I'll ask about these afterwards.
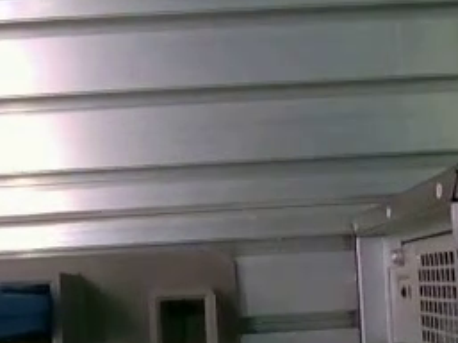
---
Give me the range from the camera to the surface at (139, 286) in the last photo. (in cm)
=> 35.3
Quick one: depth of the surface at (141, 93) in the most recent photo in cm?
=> 37.4
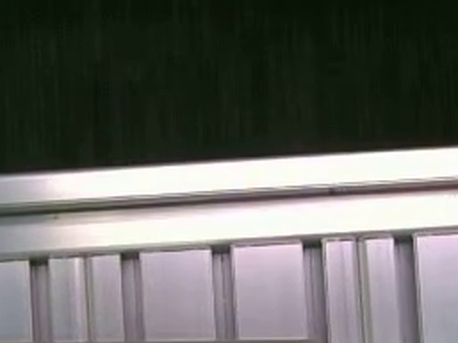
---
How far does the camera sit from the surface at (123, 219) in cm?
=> 30.9
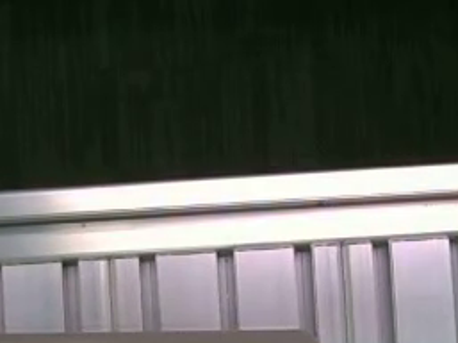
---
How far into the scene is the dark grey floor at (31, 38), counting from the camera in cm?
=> 123.5
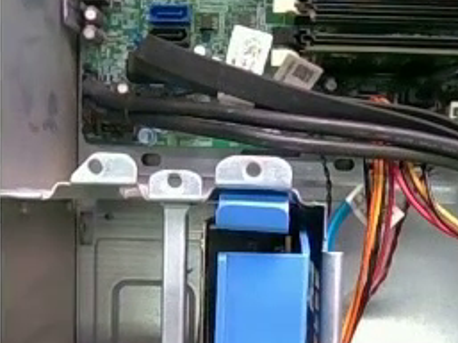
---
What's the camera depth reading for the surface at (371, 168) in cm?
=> 24.6
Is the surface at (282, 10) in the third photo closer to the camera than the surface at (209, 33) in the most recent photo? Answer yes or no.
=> No.
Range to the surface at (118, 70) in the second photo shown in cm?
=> 116.9
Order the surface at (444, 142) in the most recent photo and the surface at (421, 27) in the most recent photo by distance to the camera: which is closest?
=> surface at (444, 142) in the most recent photo
